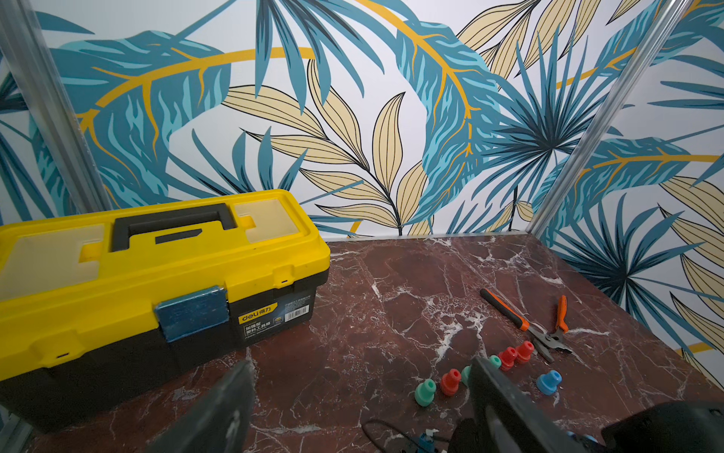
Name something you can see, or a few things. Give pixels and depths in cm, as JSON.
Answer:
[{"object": "yellow toolbox", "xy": [157, 266], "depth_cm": 27.4}]

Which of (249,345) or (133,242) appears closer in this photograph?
(133,242)

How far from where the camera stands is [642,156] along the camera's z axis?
0.661m

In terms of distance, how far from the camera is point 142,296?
25.7 cm

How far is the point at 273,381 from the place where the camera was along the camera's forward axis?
14.63 inches

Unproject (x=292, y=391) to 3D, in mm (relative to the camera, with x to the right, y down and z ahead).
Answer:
(-100, 224, 367)

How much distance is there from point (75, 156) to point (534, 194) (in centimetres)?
113.1

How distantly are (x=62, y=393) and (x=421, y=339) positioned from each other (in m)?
0.469

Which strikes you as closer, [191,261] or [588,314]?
[191,261]

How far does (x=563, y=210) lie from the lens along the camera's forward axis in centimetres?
84.6

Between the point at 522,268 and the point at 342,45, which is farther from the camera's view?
the point at 522,268

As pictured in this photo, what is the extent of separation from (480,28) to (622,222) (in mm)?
632

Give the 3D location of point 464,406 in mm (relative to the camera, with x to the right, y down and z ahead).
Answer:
(160, 264, 395)

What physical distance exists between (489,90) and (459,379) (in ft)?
1.908

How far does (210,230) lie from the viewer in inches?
13.14

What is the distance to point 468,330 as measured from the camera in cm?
50.9

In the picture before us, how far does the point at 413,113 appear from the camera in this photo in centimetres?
57.5

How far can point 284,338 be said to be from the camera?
425mm
